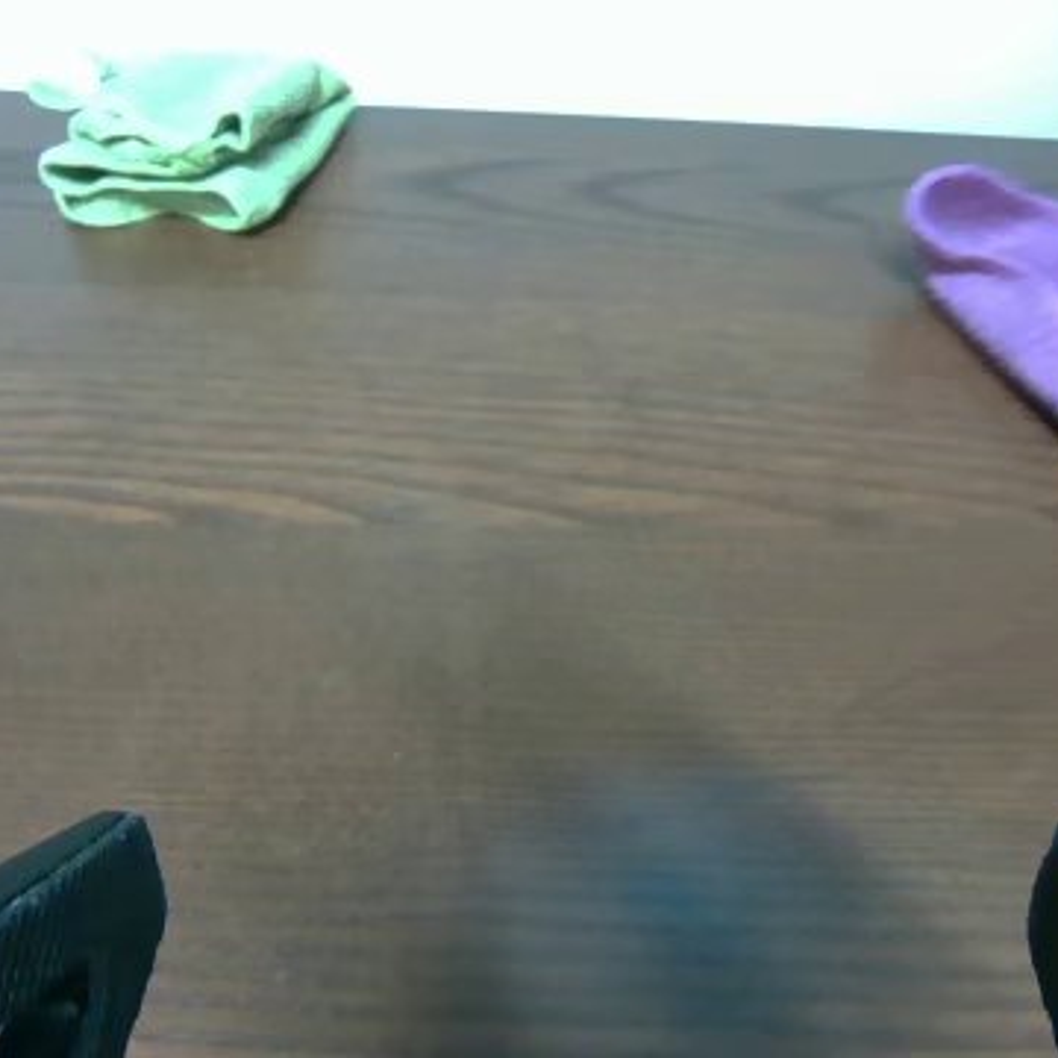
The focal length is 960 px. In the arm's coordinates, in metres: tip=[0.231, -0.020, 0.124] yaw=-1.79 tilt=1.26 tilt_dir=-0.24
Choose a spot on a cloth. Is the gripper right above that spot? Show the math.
Cloth: at (201, 130)
Where the gripper would land: below the picture
Gap right in the picture ≈ -0.171 m
Gap up in the picture ≈ 0.387 m
Picture right, in the arm's axes = (cos(yaw), sin(yaw)) = (cos(-1.79), sin(-1.79)) = (-0.217, -0.976)
Picture up, in the arm's axes = (-sin(yaw), cos(yaw)) = (0.976, -0.217)
Move = gap right × picture right + gap up × picture up = -0.171 × (-0.217, -0.976) + 0.387 × (0.976, -0.217) = (0.415, 0.083) m
New position = tip + move = (0.231, -0.020) + (0.415, 0.083) = (0.646, 0.063) m
Length of the move = √(0.415² + 0.083²) = 0.423 m
Lined up (within 0.02 m)? 0.423 ≥ 0.02, so no
